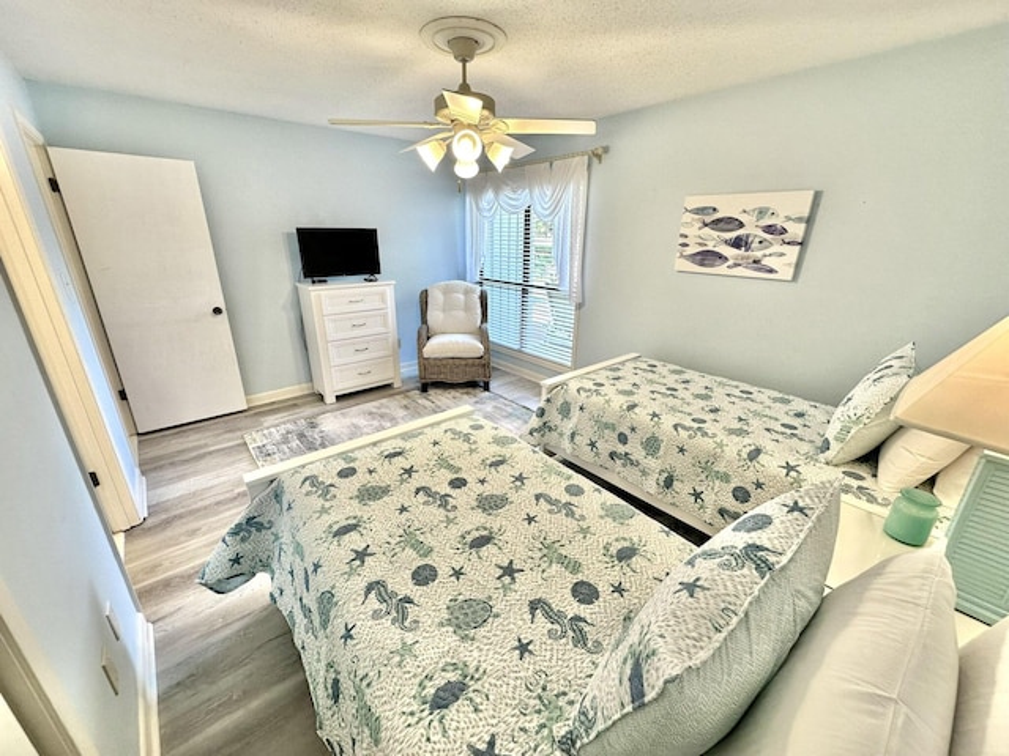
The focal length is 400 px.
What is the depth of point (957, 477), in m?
1.331
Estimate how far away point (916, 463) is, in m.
1.422
